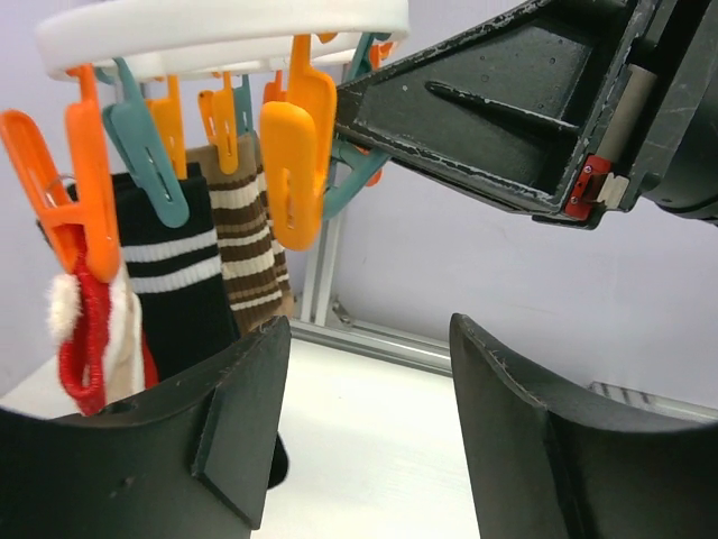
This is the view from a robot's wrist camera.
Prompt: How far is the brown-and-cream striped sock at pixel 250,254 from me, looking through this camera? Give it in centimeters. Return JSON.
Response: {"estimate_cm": 36.4}

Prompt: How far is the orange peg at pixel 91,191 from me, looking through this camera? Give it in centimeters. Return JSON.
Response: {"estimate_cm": 14.5}

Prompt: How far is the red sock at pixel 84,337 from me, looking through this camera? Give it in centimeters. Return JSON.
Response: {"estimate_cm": 15.2}

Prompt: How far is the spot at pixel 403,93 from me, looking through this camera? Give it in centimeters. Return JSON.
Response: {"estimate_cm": 13.7}

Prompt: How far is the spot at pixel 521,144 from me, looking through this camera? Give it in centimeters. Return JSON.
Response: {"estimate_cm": 13.8}

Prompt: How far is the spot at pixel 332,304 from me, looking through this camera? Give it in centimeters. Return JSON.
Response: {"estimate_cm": 65.0}

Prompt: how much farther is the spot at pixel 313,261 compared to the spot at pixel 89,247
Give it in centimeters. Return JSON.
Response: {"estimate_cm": 45.4}

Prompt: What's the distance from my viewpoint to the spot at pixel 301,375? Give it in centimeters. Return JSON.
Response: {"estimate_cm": 59.8}

